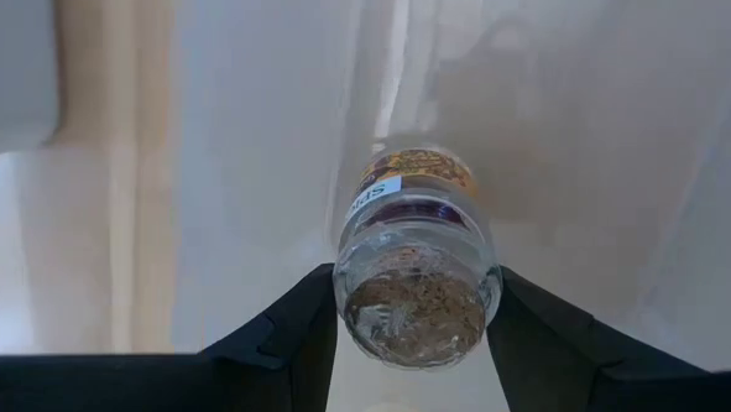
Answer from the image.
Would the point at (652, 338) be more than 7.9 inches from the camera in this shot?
No
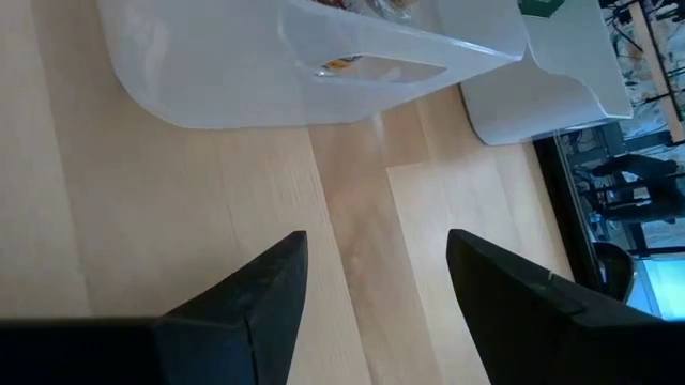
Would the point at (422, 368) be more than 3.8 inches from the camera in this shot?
Yes
